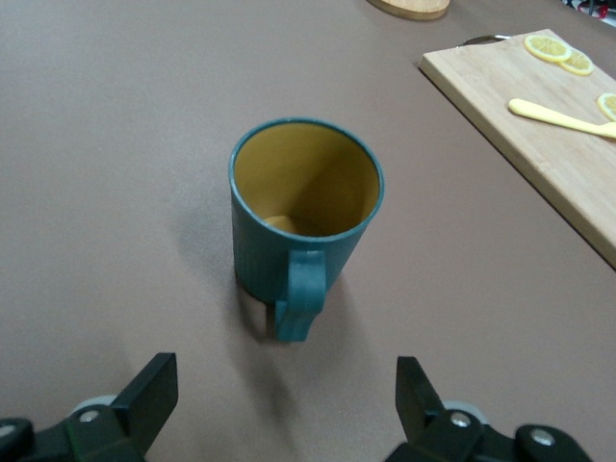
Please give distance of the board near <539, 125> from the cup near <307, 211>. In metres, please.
0.285
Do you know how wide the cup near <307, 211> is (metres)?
0.071
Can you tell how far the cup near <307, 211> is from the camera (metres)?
0.282
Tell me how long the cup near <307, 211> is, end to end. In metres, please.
0.119
